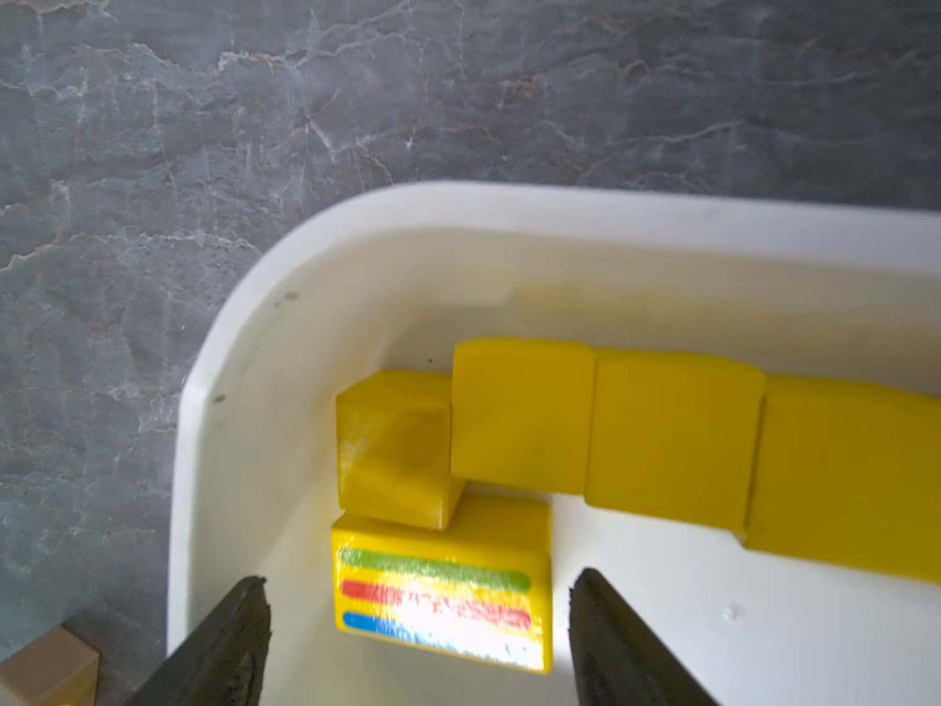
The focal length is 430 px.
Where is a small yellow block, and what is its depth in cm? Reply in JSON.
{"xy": [678, 404], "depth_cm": 8.6}
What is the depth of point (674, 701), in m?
0.062
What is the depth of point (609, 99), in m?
0.111
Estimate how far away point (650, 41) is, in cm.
10.6
